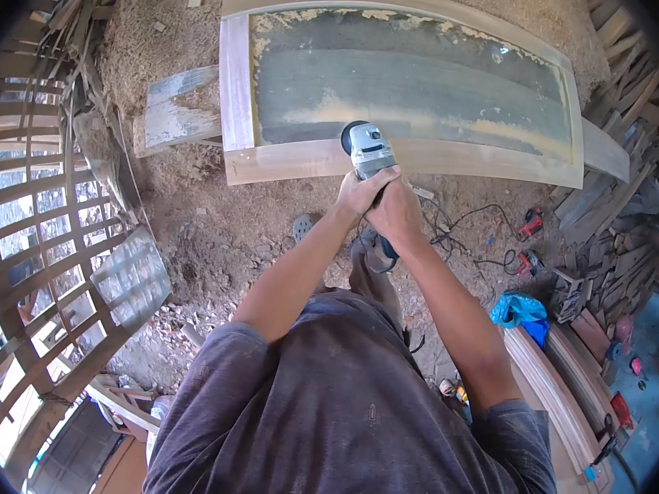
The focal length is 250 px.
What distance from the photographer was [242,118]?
46.2 centimetres

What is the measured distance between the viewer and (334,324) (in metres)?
0.410

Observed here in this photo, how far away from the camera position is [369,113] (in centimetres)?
48.3

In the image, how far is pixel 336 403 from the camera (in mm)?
225

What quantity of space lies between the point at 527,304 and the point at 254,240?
1.820m

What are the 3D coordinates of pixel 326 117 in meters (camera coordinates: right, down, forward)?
(-0.005, -0.269, 0.480)

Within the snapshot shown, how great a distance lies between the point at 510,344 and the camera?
1.543 meters

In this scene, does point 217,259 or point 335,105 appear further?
point 217,259

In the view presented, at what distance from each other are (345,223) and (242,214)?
93.3 cm

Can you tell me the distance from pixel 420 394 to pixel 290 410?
15.4 centimetres

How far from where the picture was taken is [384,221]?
0.408 metres

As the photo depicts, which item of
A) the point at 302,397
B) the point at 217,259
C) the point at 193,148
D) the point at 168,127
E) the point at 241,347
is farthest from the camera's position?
the point at 217,259

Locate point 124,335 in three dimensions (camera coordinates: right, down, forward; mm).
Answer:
(-1095, 460, 958)

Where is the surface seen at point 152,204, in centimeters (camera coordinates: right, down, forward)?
(-86.2, -21.8, 100.6)

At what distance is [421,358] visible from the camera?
5.439 feet

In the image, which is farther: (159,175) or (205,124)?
(159,175)

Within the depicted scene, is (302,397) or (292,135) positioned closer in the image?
(302,397)

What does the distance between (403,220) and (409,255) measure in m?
0.058

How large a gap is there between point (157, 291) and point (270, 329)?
1.437 metres

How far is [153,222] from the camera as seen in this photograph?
1.081 meters

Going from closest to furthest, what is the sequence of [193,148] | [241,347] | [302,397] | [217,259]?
[302,397] < [241,347] < [193,148] < [217,259]

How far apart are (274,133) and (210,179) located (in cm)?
40.2

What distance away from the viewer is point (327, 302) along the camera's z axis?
519mm
